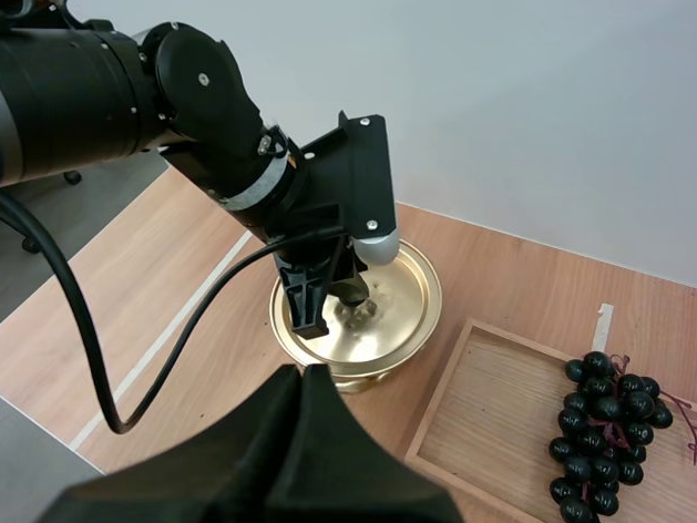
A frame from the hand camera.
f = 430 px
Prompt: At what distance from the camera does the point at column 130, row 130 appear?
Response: roughly 20.9 centimeters

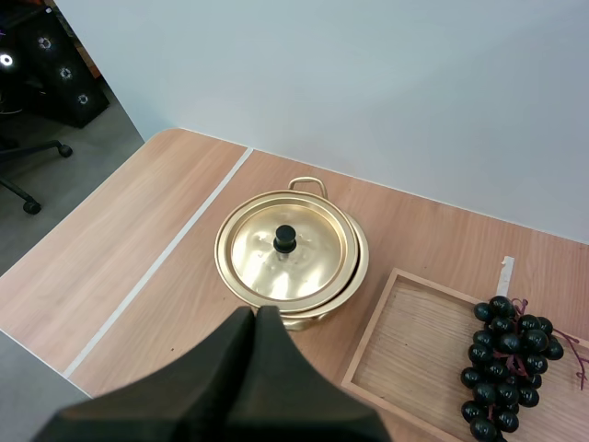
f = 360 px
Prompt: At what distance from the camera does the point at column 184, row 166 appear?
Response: roughly 65.5 centimeters

